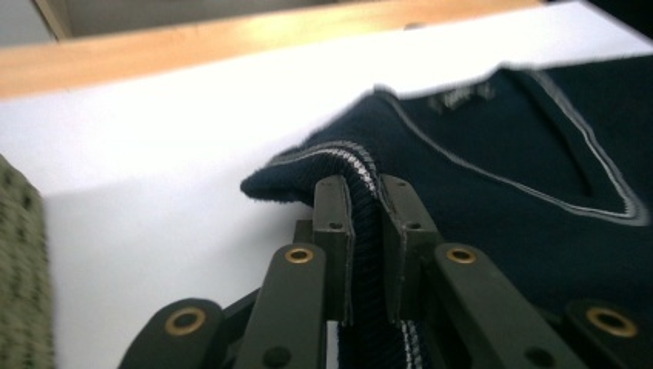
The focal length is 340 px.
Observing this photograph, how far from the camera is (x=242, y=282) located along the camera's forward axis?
0.17m

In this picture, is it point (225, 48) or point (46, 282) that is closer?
point (46, 282)

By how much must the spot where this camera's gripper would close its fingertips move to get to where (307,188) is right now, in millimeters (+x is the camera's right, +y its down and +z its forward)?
(-18, -6, 28)

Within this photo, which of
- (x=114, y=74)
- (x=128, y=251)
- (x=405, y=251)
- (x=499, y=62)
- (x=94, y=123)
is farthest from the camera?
(x=499, y=62)

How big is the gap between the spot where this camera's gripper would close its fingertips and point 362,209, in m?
0.005

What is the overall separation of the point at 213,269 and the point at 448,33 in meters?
0.34

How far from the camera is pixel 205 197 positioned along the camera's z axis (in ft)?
0.66

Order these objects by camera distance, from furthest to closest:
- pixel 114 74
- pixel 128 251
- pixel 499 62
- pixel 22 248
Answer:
pixel 499 62, pixel 114 74, pixel 128 251, pixel 22 248

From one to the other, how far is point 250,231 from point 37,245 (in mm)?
99

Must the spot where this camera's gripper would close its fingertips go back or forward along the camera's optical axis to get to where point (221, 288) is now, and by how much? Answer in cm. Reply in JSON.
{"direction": "forward", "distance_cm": 5.7}

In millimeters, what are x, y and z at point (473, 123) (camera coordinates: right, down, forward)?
(123, -51, 280)

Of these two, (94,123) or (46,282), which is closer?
(46,282)

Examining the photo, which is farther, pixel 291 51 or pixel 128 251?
pixel 291 51

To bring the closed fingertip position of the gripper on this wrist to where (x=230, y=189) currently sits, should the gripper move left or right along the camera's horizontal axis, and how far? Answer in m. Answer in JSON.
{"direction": "left", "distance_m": 0.069}

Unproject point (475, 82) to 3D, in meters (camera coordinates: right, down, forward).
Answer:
(0.136, -0.094, 0.306)

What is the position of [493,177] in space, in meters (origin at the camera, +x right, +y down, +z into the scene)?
(0.119, -0.005, 0.238)

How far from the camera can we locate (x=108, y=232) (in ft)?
0.59

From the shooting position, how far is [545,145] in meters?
0.27

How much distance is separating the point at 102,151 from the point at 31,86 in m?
0.12

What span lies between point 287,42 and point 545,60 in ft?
0.89

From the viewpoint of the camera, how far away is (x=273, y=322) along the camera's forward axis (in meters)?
0.05

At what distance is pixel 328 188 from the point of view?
0.367 ft

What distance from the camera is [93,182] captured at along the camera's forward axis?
197mm

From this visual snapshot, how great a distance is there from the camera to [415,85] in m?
0.29

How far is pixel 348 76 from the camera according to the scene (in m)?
0.29

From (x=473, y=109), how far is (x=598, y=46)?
224 mm

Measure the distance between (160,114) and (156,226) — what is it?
0.09 m
